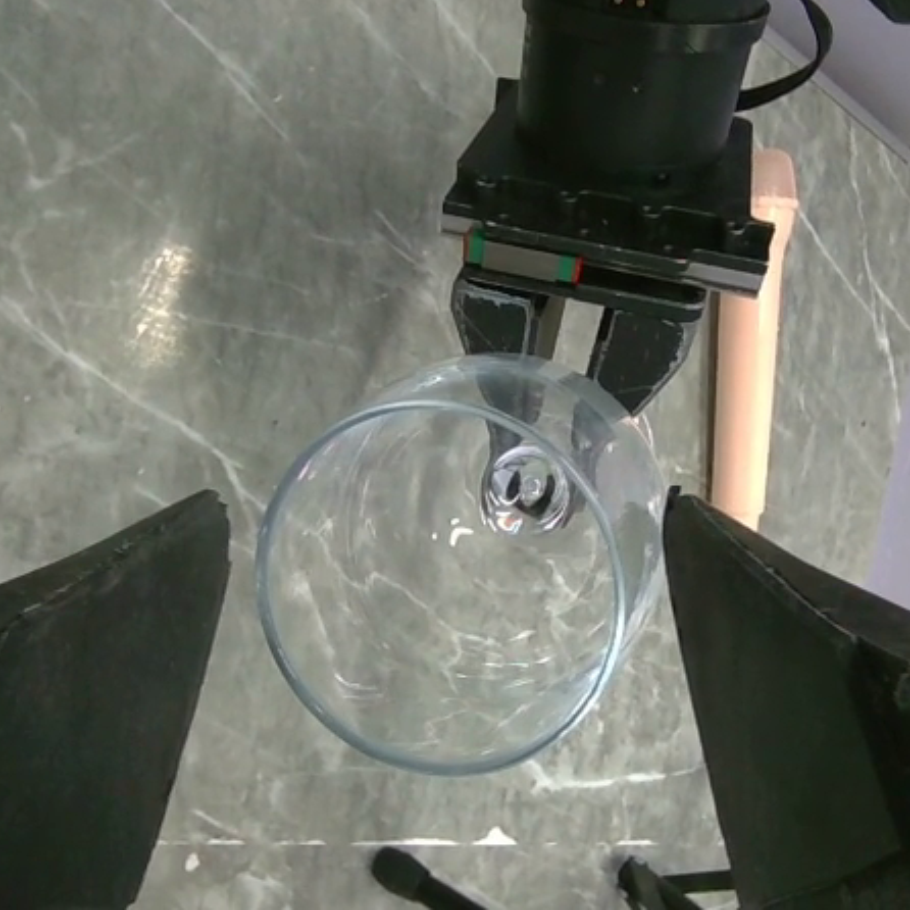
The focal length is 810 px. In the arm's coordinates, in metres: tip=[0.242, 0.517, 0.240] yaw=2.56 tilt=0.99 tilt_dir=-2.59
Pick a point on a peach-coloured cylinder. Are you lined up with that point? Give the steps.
Peach-coloured cylinder: pixel (749, 323)
Spot straight below the gripper: (177, 454)
Offset right in the image ≈ 0.314 m
Offset up in the image ≈ 0.068 m
Image right, in the arm's axes = (cos(yaw), sin(yaw)) = (cos(2.56), sin(2.56)) = (-0.836, 0.549)
Image up, in the arm's axes = (-sin(yaw), cos(yaw)) = (-0.549, -0.836)
Move = offset right × image right + offset up × image up = 0.314 × (-0.836, 0.549) + 0.068 × (-0.549, -0.836) = (-0.300, 0.116) m
Target = tip + move = (0.242, 0.517) + (-0.300, 0.116) = (-0.058, 0.633) m
Distance to move = √((-0.300)² + 0.116²) = 0.322 m
Lined up (within 0.02 m)? 0.322 ≥ 0.02, so no
